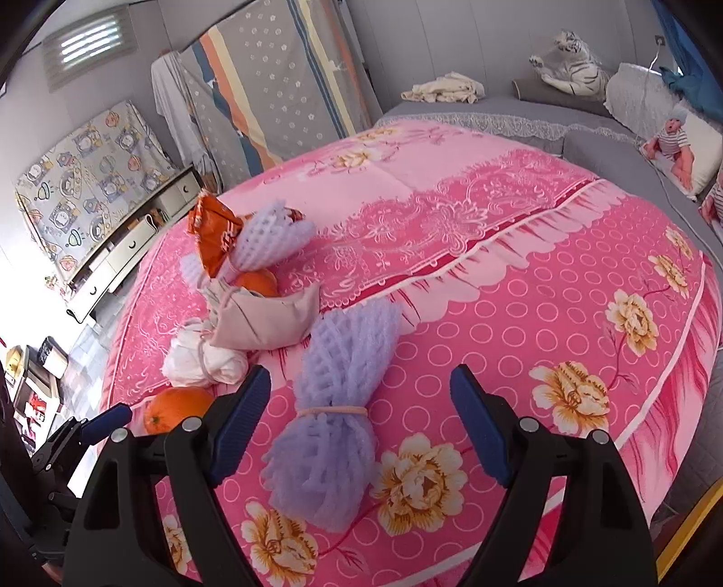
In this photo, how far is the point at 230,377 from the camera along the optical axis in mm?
174

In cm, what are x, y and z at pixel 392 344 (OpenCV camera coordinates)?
(1.6, 2.7, 14.3)

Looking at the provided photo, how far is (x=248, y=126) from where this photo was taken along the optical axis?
72.87 inches

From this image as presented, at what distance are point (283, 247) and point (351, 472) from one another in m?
0.17

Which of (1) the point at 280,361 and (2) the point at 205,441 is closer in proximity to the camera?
(2) the point at 205,441

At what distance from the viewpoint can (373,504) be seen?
0.10m

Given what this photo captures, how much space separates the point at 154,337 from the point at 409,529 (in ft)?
0.99

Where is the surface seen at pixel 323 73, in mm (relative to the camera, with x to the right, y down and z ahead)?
(-252, -1454, 1399)

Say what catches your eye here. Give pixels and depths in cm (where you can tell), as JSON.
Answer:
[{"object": "grey sheet", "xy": [520, 109], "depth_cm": 106.4}, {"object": "purple foam net", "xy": [335, 407]}, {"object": "cream cloth", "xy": [448, 88], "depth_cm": 128.3}, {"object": "plush tiger", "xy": [574, 68]}]

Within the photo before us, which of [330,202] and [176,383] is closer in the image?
[176,383]

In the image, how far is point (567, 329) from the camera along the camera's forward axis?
13.3cm

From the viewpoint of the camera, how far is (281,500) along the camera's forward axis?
90 mm

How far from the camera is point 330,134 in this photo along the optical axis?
1740 millimetres

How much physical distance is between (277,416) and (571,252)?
9.73 inches

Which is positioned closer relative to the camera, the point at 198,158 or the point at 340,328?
the point at 340,328

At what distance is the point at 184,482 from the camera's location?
0.151 ft

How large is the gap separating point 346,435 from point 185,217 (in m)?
0.61

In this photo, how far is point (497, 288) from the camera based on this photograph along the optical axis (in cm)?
17.6
